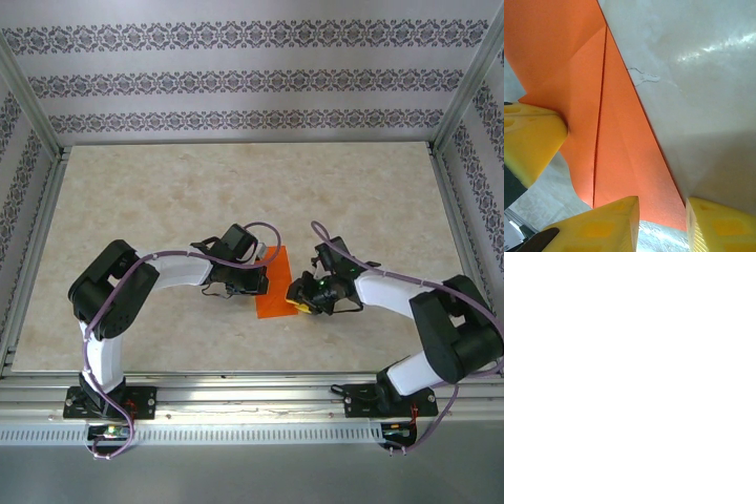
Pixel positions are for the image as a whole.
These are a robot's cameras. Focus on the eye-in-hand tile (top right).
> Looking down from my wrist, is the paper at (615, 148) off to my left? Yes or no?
yes
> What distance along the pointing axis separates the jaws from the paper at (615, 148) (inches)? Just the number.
1.0
